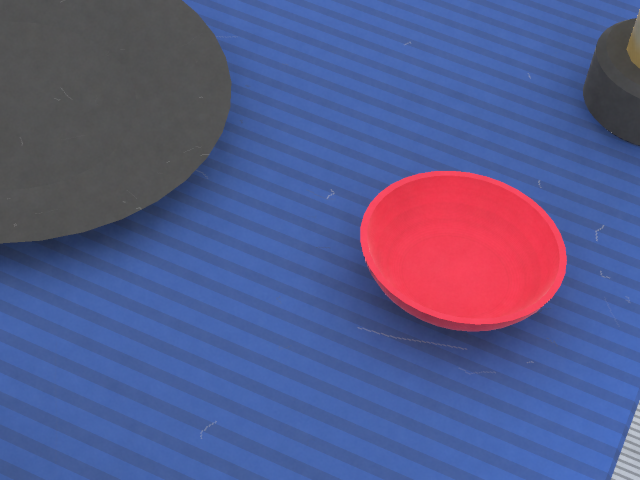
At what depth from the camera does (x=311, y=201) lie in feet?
2.100

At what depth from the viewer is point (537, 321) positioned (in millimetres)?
605

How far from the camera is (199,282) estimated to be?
0.600 meters

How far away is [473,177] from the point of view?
24.66 inches

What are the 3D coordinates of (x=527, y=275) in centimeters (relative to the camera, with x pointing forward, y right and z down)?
(61.1, 9.1, 1.6)

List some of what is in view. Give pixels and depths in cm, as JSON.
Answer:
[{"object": "bowl", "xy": [462, 250], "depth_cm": 62.3}]

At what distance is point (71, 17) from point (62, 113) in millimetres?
69

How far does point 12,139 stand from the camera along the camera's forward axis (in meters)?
0.642

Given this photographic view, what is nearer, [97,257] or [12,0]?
[97,257]

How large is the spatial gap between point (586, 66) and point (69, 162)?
0.276 m

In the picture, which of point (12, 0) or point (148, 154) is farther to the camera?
point (12, 0)

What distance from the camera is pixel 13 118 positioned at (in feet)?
2.137

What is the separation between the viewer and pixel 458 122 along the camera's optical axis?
688 mm

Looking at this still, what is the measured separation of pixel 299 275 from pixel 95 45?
0.174 metres

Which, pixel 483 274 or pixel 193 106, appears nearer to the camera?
pixel 483 274

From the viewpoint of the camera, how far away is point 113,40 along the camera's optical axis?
27.33 inches

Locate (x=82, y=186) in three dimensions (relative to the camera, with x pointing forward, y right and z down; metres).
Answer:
(0.620, -0.106, -0.024)

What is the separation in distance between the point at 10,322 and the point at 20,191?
0.071 metres
